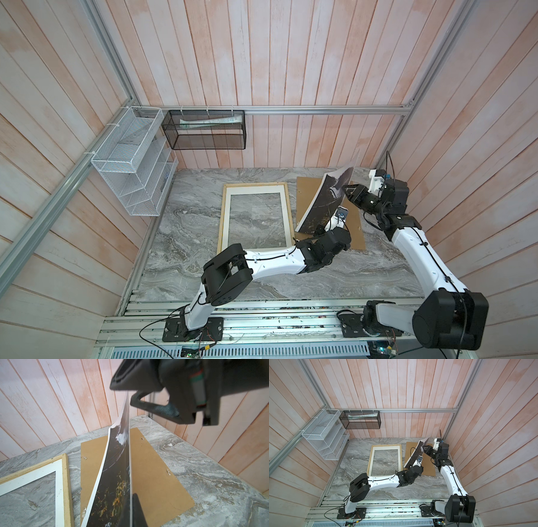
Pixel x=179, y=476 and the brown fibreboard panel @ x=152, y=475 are 3.5 inches apart.
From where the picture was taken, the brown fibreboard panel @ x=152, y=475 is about 12.8 inches away.
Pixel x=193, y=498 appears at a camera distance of 10.6 inches.
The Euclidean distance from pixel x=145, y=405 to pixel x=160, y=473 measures 10.3 inches.
